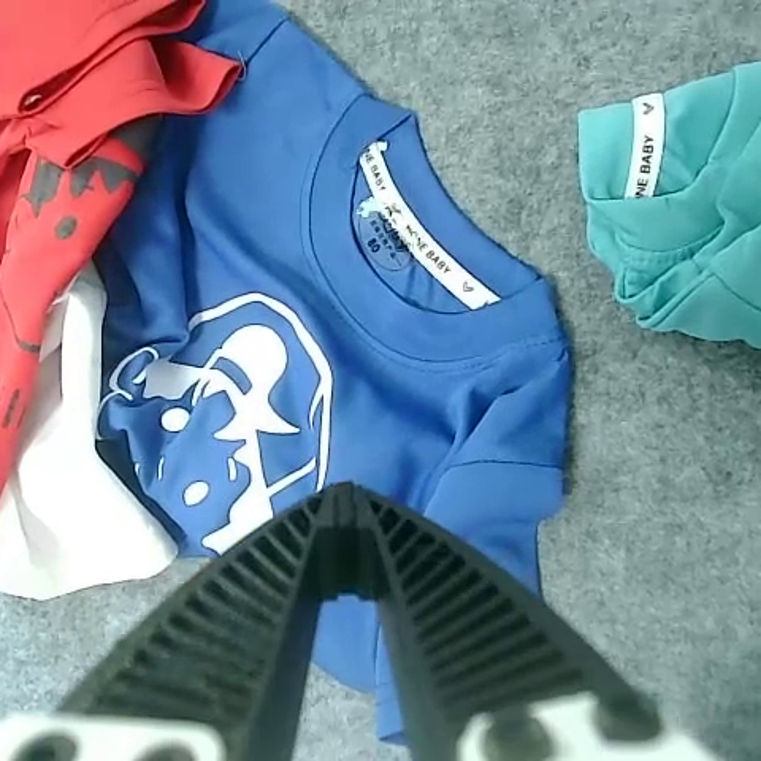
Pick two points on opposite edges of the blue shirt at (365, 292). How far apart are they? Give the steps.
True size ≈ 20.6 cm
Edge pixels: (98, 266), (555, 311)
Apparent size = √((555 − 98)² + (311 − 266)²) = 459 px
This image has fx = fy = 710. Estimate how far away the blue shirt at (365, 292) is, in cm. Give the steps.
Distance from the camera = focal length × true size ÷ apparent size = 710 × 20.6 ÷ 459 = 31.9 cm
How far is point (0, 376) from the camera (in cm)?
30.1
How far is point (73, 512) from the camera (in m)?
0.31
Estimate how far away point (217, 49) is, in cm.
32.9
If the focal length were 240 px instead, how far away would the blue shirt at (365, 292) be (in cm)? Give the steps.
Distance from the camera = focal length × true size ÷ apparent size = 240 × 20.6 ÷ 459 = 10.8 cm
